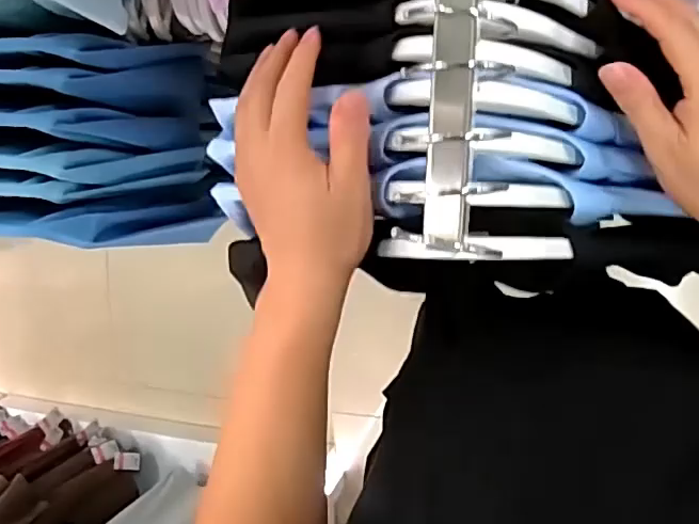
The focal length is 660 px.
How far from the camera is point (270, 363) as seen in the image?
15.85 inches

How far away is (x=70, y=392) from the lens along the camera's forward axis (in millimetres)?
1855

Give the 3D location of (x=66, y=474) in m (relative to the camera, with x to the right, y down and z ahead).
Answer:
(-0.693, 0.478, 1.415)

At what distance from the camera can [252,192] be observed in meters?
0.411

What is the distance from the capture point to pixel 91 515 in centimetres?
134.1

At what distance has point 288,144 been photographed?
386 millimetres

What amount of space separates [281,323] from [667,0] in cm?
30.1

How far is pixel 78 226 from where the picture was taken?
0.628 meters

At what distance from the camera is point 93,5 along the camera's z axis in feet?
1.931

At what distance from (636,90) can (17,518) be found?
134.9 centimetres

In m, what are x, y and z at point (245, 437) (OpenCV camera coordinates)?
(-0.067, 0.110, 0.404)

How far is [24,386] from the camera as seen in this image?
192.0 cm

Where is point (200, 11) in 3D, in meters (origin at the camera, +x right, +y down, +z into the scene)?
(-0.168, -0.285, 0.687)

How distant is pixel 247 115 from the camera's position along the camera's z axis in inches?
16.20
